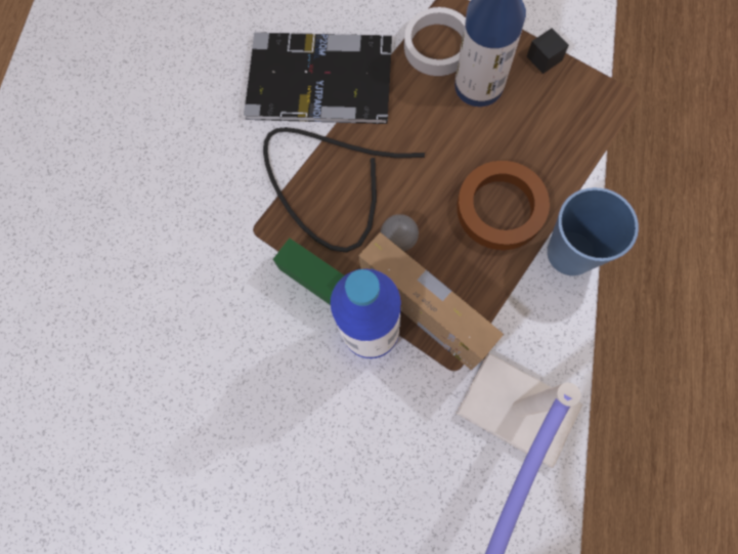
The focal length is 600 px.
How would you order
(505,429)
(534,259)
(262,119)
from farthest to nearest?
(262,119)
(534,259)
(505,429)

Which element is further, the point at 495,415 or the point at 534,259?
the point at 534,259

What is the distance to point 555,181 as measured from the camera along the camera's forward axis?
30.55 inches

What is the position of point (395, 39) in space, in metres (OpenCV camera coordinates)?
(0.038, -0.335, 0.843)

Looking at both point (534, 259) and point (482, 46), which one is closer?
point (482, 46)

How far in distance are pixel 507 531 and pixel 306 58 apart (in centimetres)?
64.4

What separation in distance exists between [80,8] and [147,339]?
51.4 cm

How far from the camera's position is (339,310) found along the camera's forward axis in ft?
1.882

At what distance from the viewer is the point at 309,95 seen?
0.811 metres

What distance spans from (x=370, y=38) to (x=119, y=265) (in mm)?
456

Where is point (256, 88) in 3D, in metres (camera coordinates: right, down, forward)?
(-0.154, -0.257, 0.817)

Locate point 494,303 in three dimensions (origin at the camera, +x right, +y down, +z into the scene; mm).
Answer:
(154, 32, 736)

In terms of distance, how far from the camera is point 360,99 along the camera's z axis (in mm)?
807

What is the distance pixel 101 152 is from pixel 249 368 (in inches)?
14.35

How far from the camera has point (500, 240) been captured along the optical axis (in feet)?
2.403

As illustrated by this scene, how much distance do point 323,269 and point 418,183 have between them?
0.585ft

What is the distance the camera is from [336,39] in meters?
0.834

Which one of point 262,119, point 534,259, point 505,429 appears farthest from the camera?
point 262,119

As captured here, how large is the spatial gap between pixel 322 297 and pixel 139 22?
504 millimetres

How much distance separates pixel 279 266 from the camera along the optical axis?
0.730 meters

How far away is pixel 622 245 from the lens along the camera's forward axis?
2.180ft

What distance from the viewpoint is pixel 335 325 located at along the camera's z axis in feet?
2.418
